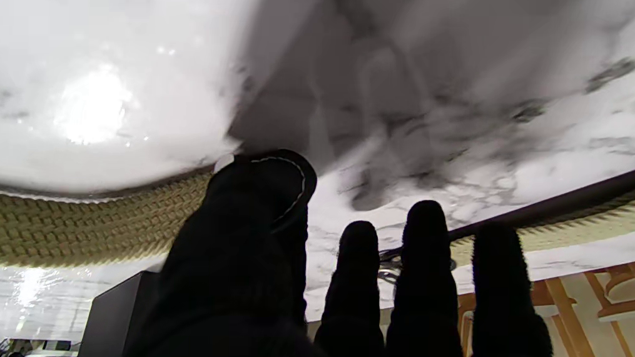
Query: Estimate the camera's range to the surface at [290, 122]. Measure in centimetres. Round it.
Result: Depth: 12 cm.
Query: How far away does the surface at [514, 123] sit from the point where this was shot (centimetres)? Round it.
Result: It's roughly 11 cm from the lens.
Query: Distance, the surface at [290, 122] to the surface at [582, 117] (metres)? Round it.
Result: 0.10 m
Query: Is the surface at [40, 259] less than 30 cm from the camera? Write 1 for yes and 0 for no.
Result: 1
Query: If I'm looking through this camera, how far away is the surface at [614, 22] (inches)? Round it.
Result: Depth: 3 in.
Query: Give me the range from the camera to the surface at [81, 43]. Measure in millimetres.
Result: That's 89 mm.
